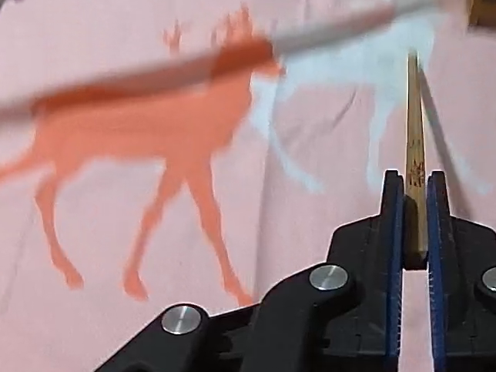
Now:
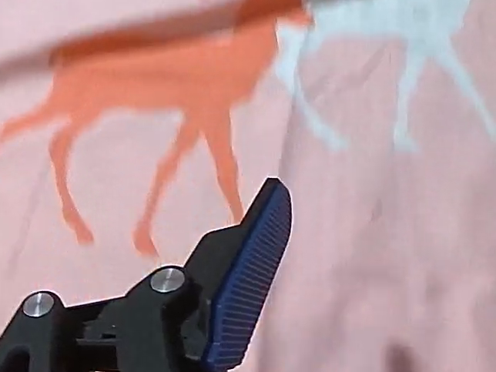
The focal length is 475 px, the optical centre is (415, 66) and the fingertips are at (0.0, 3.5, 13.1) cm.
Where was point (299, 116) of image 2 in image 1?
[276, 162]
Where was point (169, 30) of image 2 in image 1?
[146, 83]
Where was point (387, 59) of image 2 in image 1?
[357, 106]
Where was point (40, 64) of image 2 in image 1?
[22, 114]
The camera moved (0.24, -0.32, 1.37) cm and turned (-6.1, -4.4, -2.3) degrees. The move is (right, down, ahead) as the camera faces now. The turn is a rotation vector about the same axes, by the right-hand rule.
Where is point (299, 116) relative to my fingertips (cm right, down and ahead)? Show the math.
Match in image 1: (276, 162)
Lens distortion: too large to triangulate
Depth by eye ≈ 22.9 cm
Right of the camera = (x - centre x) × depth / focal length = (299 - 415) × 22.9 / 475 = -5.6 cm
Down from the camera = (y - centre y) × depth / focal length = (116 - 66) × 22.9 / 475 = 2.4 cm
Offset = (right, down, depth) - fingertips = (-5.6, 2.4, 22.9) - (0.0, 3.5, 13.1) = (-5.6, -1.1, 9.8) cm
Between the fingers? no
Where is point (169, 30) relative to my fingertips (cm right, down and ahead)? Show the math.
Match in image 1: (146, 83)
Lens distortion: too large to triangulate
Depth by eye ≈ 25.1 cm
Right of the camera ≈ -14.4 cm
Down from the camera ≈ -2.1 cm
Offset = (right, down, depth) - fingertips = (-14.4, -2.1, 25.1) - (0.0, 3.5, 13.1) = (-14.4, -5.6, 12.0) cm
Between the fingers? no
